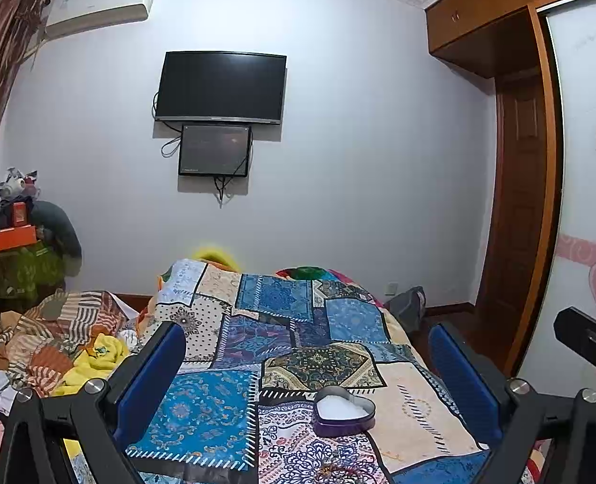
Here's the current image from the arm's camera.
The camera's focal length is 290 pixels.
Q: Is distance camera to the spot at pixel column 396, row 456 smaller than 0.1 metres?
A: No
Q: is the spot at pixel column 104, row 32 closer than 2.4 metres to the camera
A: Yes
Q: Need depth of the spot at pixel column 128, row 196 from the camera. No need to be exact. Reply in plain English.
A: In camera coordinates, the spot at pixel column 128, row 196 has a depth of 1.5 metres.
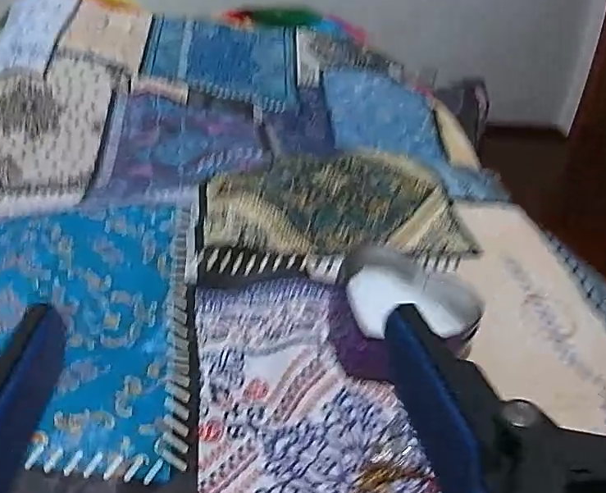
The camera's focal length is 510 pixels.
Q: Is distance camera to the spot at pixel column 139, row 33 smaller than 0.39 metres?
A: No
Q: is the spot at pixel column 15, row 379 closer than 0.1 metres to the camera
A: Yes
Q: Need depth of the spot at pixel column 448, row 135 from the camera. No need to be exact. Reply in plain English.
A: In camera coordinates, the spot at pixel column 448, row 135 has a depth of 0.8 metres.
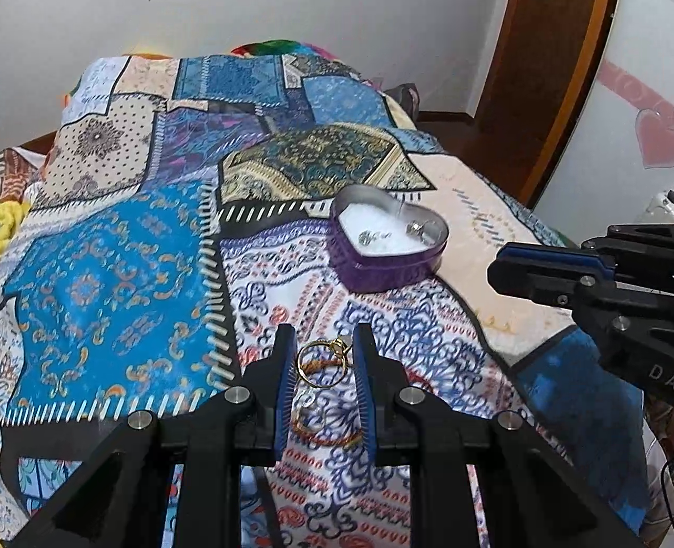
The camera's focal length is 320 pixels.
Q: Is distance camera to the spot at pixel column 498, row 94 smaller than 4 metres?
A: Yes
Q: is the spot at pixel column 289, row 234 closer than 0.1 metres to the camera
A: No
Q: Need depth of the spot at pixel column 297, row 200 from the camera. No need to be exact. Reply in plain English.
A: In camera coordinates, the spot at pixel column 297, row 200 has a depth of 0.3 metres.
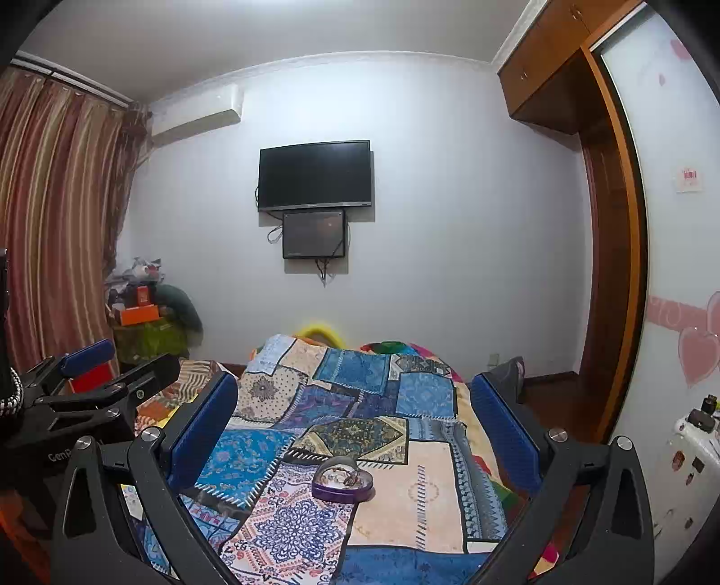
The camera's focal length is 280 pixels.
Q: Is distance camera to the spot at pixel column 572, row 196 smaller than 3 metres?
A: Yes
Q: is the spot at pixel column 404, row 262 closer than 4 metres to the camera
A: Yes
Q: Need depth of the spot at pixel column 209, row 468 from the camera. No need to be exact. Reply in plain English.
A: In camera coordinates, the spot at pixel column 209, row 468 has a depth of 0.4 metres.
